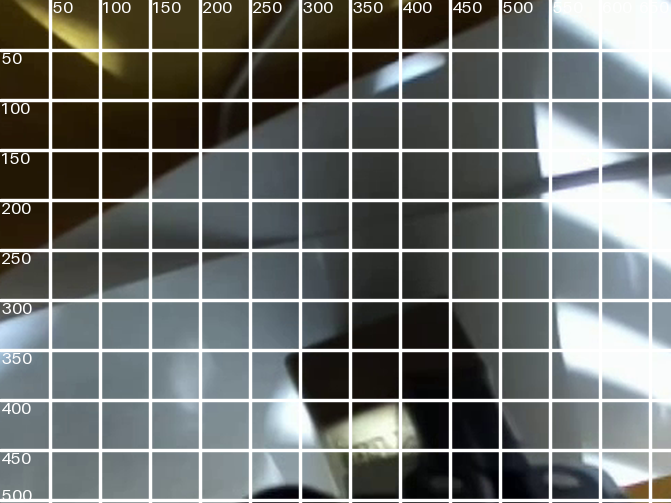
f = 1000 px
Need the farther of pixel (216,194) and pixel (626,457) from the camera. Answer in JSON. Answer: {"value": "pixel (626,457)"}
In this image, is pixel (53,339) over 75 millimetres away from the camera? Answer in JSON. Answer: {"value": true}
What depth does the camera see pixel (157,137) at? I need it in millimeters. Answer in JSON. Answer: {"value_mm": 195}
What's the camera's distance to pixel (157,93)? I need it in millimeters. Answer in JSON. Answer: {"value_mm": 193}
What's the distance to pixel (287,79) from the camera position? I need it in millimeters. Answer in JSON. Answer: {"value_mm": 198}
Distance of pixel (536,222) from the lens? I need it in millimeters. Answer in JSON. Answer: {"value_mm": 201}
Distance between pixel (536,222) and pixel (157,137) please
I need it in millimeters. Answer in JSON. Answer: {"value_mm": 76}
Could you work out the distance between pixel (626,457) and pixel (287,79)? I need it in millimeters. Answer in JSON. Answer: {"value_mm": 109}
